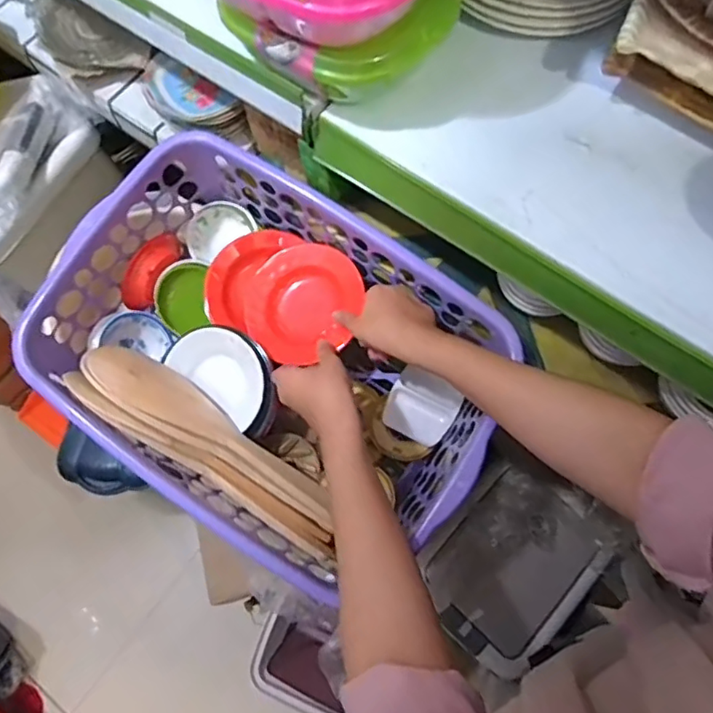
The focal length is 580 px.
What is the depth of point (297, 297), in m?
0.649
